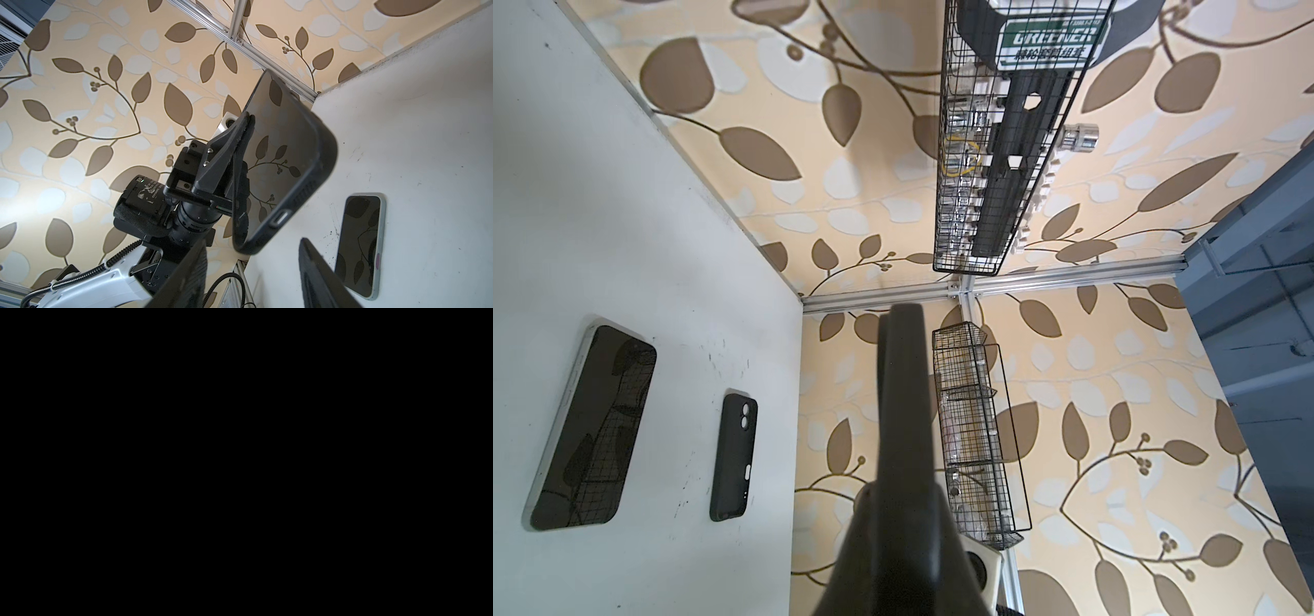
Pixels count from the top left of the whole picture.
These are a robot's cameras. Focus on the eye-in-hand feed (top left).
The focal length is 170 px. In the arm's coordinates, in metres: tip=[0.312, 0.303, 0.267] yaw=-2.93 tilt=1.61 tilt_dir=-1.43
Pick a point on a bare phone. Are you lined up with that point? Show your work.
Bare phone: pixel (360, 245)
Going straight down, the gripper lands at: (251, 248)
Error right in the picture: about -0.044 m, after correcting for the viewing angle (in raw pixels, the point is right of the landing spot)
Error up in the picture: about 0.142 m
Picture right, in the arm's axes = (cos(yaw), sin(yaw)) = (cos(-2.93), sin(-2.93)) = (-0.978, -0.210)
Picture up, in the arm's axes = (-sin(yaw), cos(yaw)) = (0.210, -0.978)
Move = error right * picture right + error up * picture up = -0.044 * (-0.978, -0.210) + 0.142 * (0.210, -0.978) = (0.073, -0.130) m
Goal = tip + move = (0.312, 0.303) + (0.073, -0.130) = (0.385, 0.173) m
Length of the move = sqrt(0.073^2 + (-0.130)^2) = 0.149 m
Lined up (within 0.02 m)? 0.149 >= 0.02, so no
